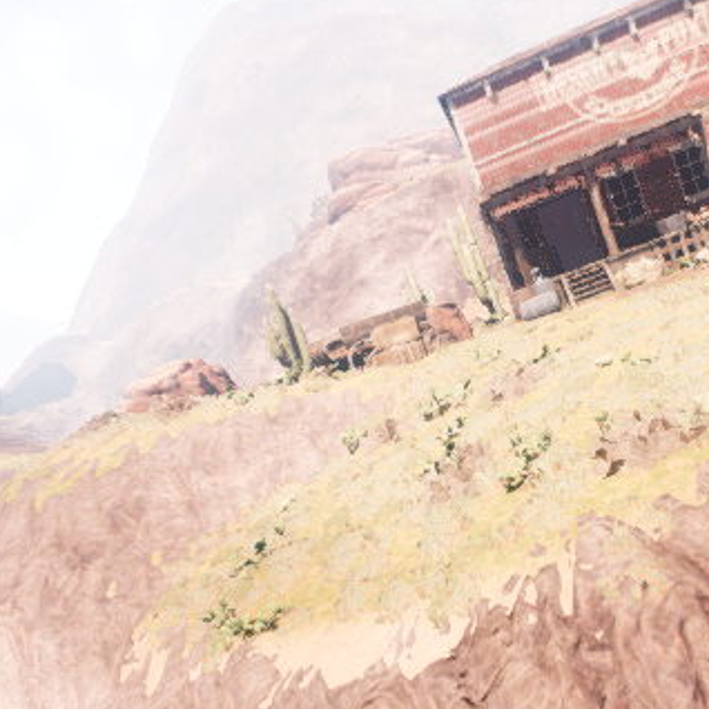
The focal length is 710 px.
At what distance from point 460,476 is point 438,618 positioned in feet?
9.37

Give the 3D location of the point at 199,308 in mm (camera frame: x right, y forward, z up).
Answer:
(-16496, 83568, 4470)

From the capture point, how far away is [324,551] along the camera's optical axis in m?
11.5

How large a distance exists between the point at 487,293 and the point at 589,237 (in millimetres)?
4872

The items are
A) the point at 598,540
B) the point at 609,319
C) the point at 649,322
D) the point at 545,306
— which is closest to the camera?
the point at 598,540

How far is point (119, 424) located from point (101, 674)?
26.8ft

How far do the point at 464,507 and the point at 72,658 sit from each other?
7646 millimetres

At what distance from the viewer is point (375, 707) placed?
749cm

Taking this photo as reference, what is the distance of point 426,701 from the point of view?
23.7 ft

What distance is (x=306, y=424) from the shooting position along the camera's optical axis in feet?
55.7

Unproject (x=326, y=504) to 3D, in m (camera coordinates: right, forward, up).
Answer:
(-0.48, 13.57, -2.92)

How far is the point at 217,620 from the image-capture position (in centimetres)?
1074

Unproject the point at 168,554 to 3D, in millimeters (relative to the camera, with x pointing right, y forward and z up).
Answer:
(-3619, 14424, -4035)

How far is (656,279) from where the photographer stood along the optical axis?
17502mm

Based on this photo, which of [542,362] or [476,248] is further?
[476,248]

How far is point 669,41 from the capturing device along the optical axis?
20.5m

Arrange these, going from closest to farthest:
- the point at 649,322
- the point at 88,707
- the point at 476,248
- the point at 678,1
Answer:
the point at 88,707 < the point at 649,322 < the point at 678,1 < the point at 476,248

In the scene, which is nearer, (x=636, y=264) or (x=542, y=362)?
(x=542, y=362)

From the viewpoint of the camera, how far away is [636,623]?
657 centimetres

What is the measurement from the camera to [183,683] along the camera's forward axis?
413 inches

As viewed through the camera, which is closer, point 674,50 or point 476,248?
point 674,50

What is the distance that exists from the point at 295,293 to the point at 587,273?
44610 millimetres

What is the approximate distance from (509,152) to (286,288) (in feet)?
143
